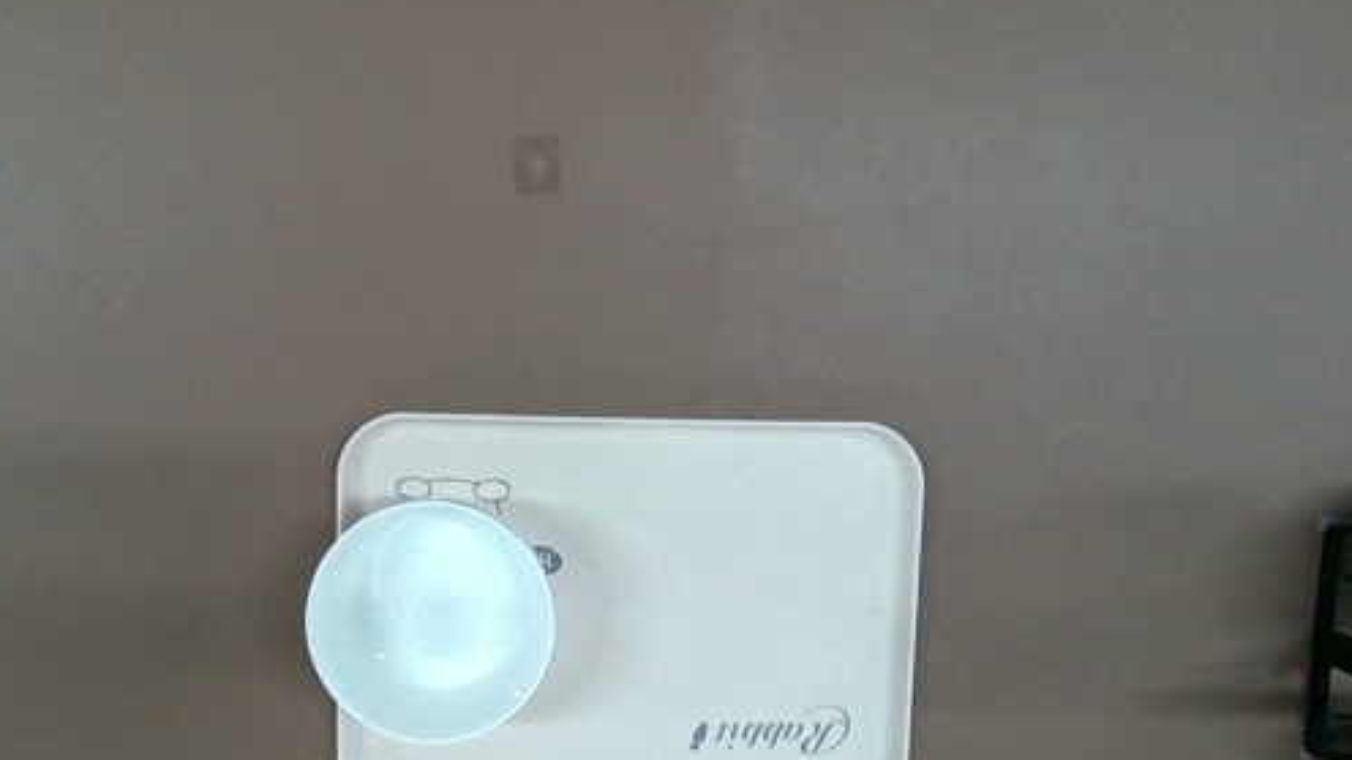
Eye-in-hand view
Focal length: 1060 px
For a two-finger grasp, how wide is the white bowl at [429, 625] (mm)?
About 119 mm
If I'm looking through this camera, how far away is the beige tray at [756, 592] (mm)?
About 564 mm
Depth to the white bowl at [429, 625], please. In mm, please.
About 549 mm
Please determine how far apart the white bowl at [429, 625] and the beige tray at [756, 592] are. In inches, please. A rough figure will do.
About 7 in
